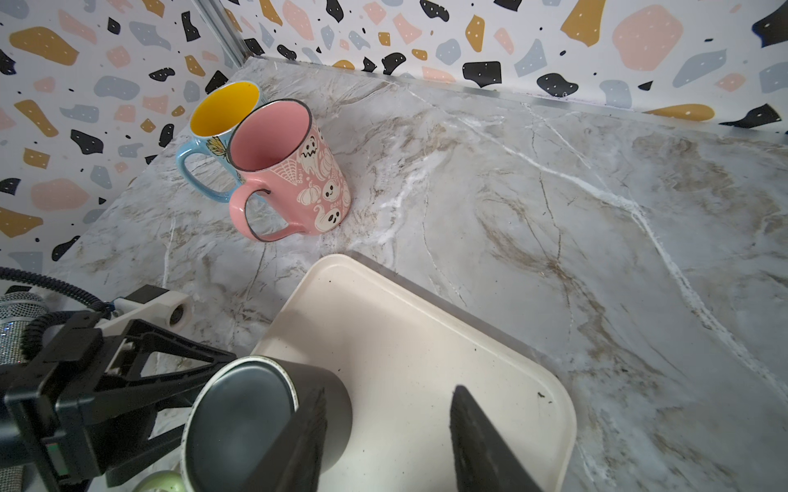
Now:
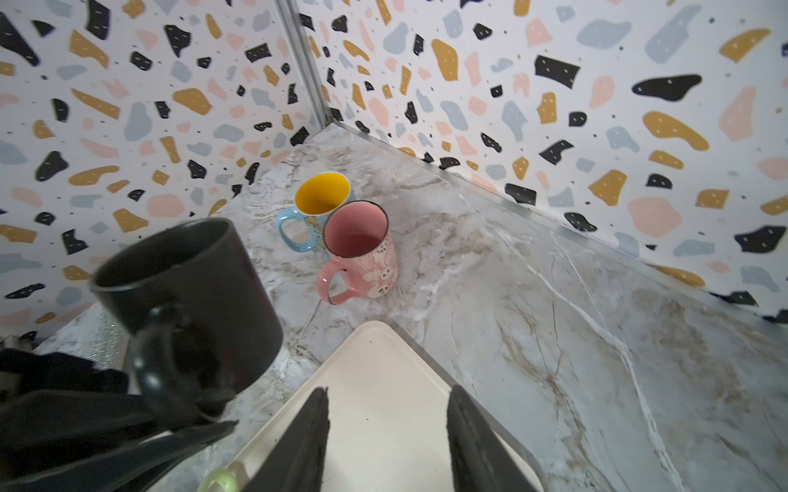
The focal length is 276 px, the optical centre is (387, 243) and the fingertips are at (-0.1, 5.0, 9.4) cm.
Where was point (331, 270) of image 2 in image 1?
[245, 194]
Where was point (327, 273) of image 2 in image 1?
[241, 199]
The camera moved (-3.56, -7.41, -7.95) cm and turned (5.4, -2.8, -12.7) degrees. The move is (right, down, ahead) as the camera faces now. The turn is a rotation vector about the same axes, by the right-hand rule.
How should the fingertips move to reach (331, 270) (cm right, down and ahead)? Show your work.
Same point in image 1: (245, 194)
Lens distortion: small
Corrected for the turn = (245, 194) rotated by (-5.4, 2.8, 12.7) degrees = (275, 194)
Parallax in y = 194 - 270 = -76 px
Pixels from centre = 194 - 243 = -49 px
Depth = (focal length × move down - pixels from centre × move ahead) / parallax = (276 × (-7.41) - (-49) × (-7.95)) / (-76) = (-2045.16 - 389.55) / (-76) = -2434.71 / (-76) = 32.0 cm
Right of the camera ≈ -6.6 cm
Down from the camera ≈ 3.0 cm
From the fingertips = (right, down, depth) - fingertips = (-6.6, 3.0, 32.0) - (-0.1, 5.0, 9.4) = (-6.5, -2.0, 22.6) cm
Between the fingers? no
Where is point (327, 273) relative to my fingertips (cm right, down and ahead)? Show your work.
Same point in image 1: (241, 199)
Lens distortion: small
Corrected for the turn = (241, 199) rotated by (-5.4, 2.8, 12.7) degrees = (270, 198)
Parallax in y = 198 - 273 = -75 px
Pixels from centre = 198 - 243 = -45 px
Depth = (focal length × move down - pixels from centre × move ahead) / parallax = (276 × (-7.41) - (-45) × (-7.95)) / (-75) = (-2045.16 - 357.75) / (-75) = -2402.91 / (-75) = 32.0 cm
Right of the camera ≈ -7.0 cm
Down from the camera ≈ 3.3 cm
From the fingertips = (right, down, depth) - fingertips = (-7.0, 3.3, 32.0) - (-0.1, 5.0, 9.4) = (-6.9, -1.7, 22.6) cm
Between the fingers? no
